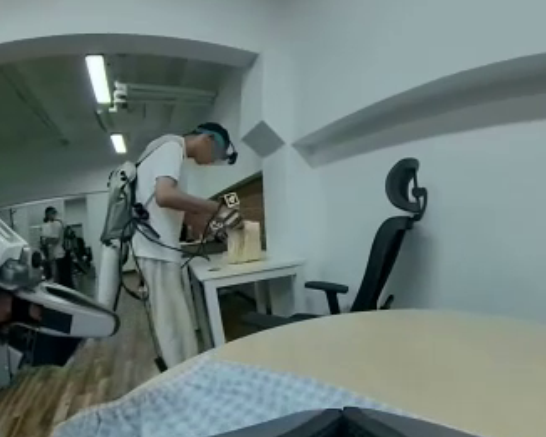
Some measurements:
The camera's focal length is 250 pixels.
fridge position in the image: no fridge in this image
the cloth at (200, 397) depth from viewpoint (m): 0.32
